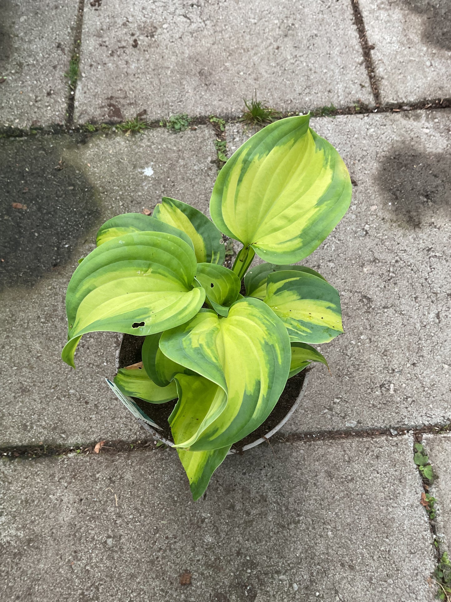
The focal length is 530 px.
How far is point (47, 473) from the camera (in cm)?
74.3
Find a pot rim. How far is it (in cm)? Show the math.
Location: (245, 447)
Endpoints: (137, 418), (288, 418)
Size in pixels = 288 - 137 = 151 px
True size ≈ 17.9 cm
Depth = focal length × true size / size in pixels = 530 × 17.9 / 151 = 62.8 cm
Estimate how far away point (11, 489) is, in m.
0.739
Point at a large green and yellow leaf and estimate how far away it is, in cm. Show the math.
Location: (232, 369)
Endpoints: (221, 447), (241, 299)
Size in pixels = √((241 - 221)² + (447 - 299)²) = 149 px
True size ≈ 13.4 cm
Depth = focal length × true size / size in pixels = 530 × 13.4 / 149 = 47.7 cm
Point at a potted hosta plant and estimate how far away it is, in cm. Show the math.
Location: (210, 298)
Endpoints: (144, 413), (309, 118)
Size in pixels = √((309 - 144)² + (413 - 118)²) = 338 px
True size ≈ 32.7 cm
Depth = focal length × true size / size in pixels = 530 × 32.7 / 338 = 51.3 cm
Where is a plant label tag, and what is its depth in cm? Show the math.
Location: (131, 405)
Endpoints: (105, 380), (160, 430)
Size in pixels = √((160 - 105)² + (430 - 380)²) = 74 px
True size ≈ 8.2 cm
Depth = focal length × true size / size in pixels = 530 × 8.2 / 74 = 58.7 cm
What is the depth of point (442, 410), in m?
0.779
